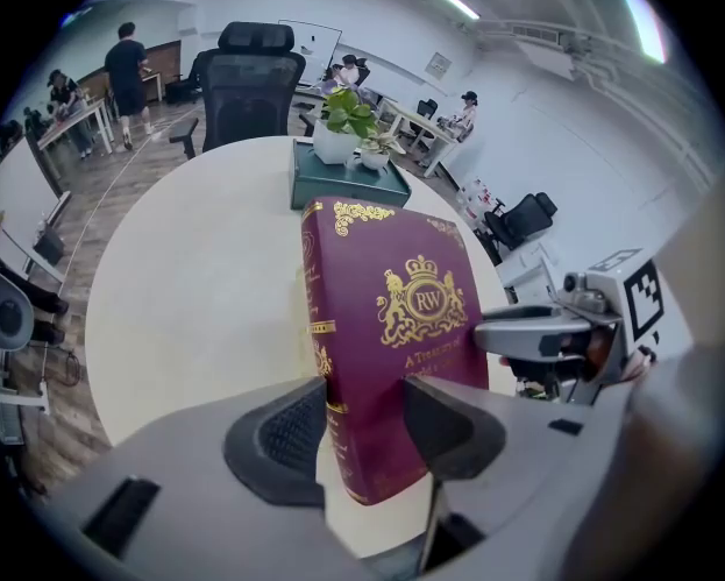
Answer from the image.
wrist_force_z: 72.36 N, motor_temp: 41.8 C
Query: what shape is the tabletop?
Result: The tabletop is round.
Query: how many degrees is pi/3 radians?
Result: 60 degrees
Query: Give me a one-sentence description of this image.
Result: A fisheye view over a table shows a gripper at a hardcover book, with a second gripper to the right, potted plants behind it, and people and office chairs in the room beyond.
Query: If you stretched a string from the maroon book located at column 395, row 304 straight to the spot at column 513, row 241, how long would it be, in cm? Reply in plain English.
Result: 265 cm
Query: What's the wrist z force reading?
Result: The wrist z force reads 72.36 N.
Query: Length of the straight line joining the spot at column 290, row 266 and the spot at column 477, row 285, in cm? Reply in plain English.
Result: ~48 cm
Query: Okay, the spot at column 513, row 241 versus the maroon book located at column 395, row 304: which one's closer to the camera? Reply in plain English.
Result: That would be the maroon book located at column 395, row 304.
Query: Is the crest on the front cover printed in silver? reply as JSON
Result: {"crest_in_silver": false, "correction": "the crest on the front cover is gold"}
